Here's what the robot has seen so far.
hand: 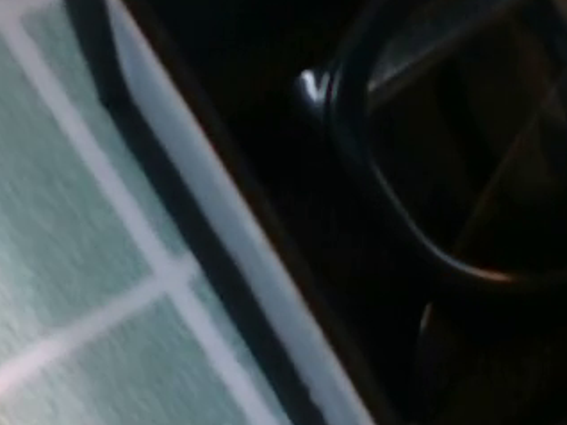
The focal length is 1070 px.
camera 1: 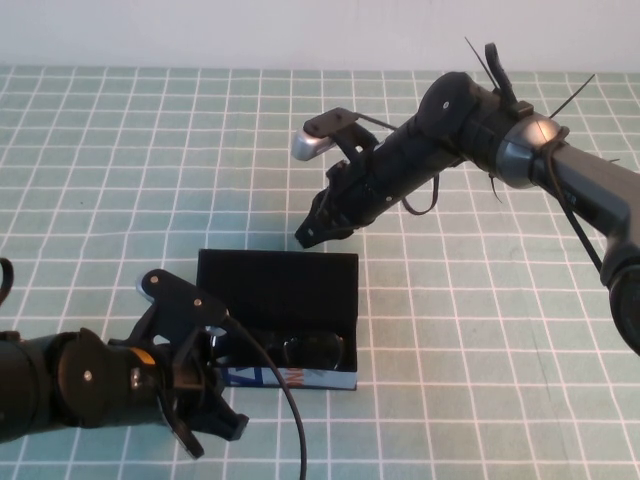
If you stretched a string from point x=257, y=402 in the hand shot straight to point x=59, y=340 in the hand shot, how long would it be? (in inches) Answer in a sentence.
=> The actual distance between point x=257, y=402 in the hand shot and point x=59, y=340 in the hand shot is close to 1.0 inches.
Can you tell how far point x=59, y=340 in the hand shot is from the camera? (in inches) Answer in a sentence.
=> The picture puts point x=59, y=340 in the hand shot at a depth of 5.3 inches.
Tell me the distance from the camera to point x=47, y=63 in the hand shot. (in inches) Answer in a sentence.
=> The distance between the lens and point x=47, y=63 in the hand shot is 5.7 inches.
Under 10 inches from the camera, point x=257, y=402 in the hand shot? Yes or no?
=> yes
